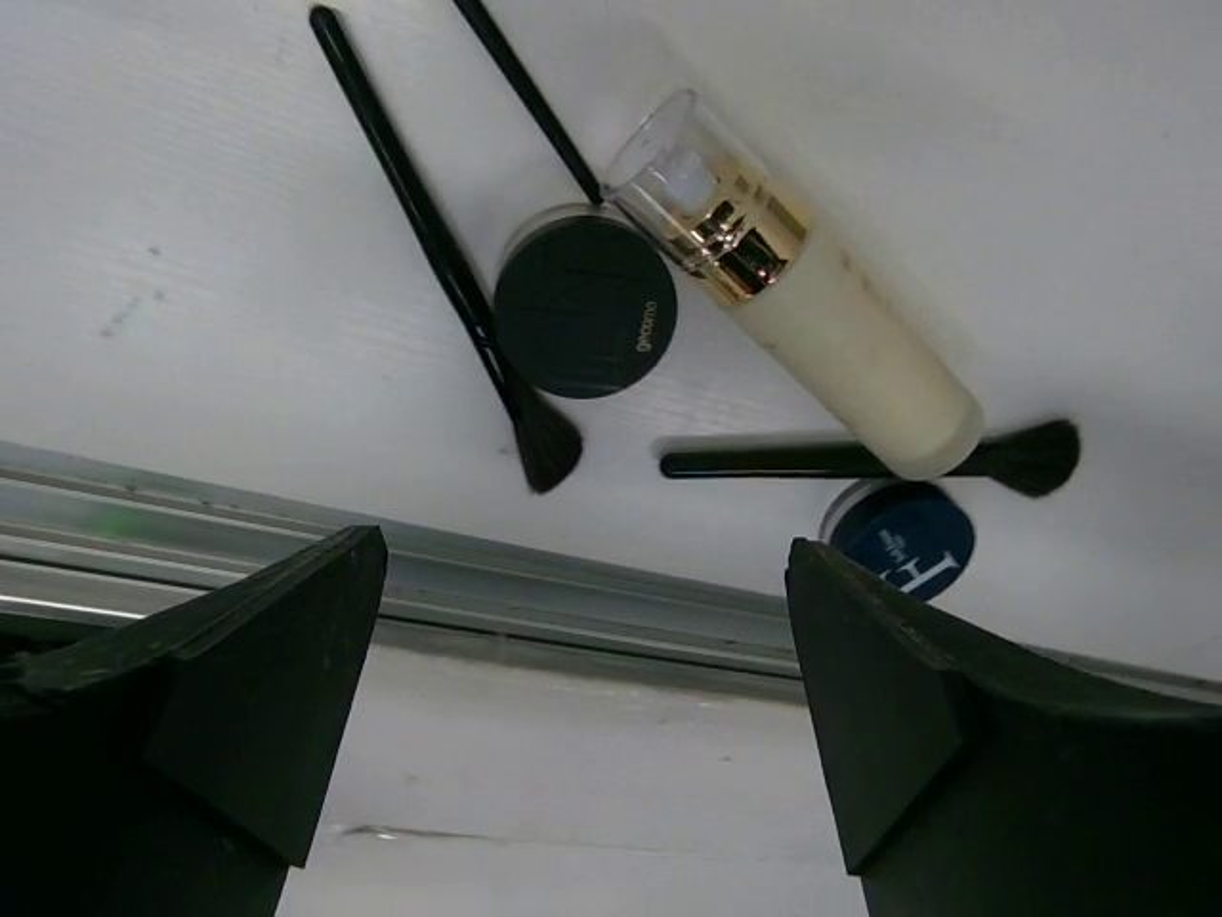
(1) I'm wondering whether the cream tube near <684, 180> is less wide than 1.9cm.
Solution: no
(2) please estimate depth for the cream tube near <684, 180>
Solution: I'd estimate 22.8cm.
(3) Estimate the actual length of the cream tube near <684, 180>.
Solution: 17.1cm, roughly.
